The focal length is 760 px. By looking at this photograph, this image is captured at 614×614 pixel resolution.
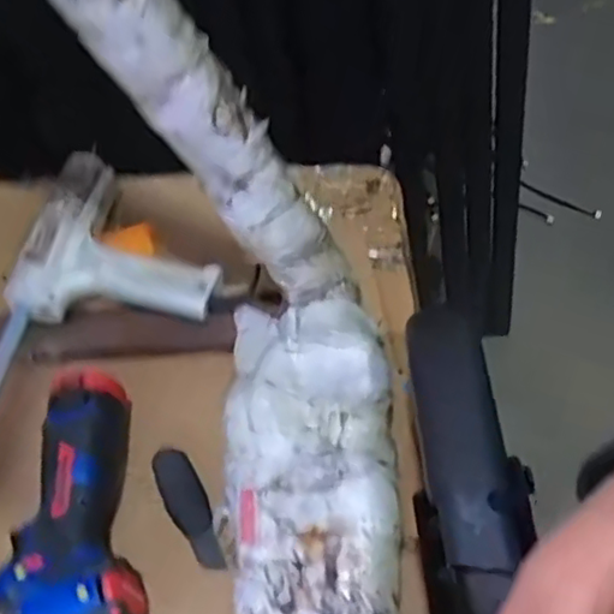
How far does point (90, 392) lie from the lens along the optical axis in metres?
0.571

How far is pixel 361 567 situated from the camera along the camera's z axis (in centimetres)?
47.6

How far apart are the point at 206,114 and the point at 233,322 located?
0.681ft

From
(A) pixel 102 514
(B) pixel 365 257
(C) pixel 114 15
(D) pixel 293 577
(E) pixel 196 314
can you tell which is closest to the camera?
(C) pixel 114 15

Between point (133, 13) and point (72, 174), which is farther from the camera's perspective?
point (72, 174)

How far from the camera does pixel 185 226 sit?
792 millimetres

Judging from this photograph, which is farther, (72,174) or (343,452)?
(72,174)

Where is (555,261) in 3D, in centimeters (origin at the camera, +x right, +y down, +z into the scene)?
(68.3, -12.4, 208.4)

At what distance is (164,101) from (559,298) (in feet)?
6.121

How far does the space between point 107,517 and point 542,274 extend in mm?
1771

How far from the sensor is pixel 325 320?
0.589m

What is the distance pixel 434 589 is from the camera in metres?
0.408

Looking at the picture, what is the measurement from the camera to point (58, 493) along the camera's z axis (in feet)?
1.725

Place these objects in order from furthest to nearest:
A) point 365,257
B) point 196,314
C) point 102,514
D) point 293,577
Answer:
point 365,257
point 196,314
point 102,514
point 293,577

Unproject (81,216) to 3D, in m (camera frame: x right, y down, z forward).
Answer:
(-0.197, -0.078, 0.685)

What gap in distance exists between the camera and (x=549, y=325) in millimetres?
2191

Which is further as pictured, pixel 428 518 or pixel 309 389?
pixel 309 389

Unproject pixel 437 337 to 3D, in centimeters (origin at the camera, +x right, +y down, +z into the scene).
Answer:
(9.2, 2.1, 53.0)

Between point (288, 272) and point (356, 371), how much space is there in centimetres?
9.9

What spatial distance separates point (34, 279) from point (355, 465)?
0.999ft

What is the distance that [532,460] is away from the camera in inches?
76.76

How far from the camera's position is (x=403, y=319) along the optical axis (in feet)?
2.182

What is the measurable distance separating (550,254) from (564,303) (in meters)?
0.176
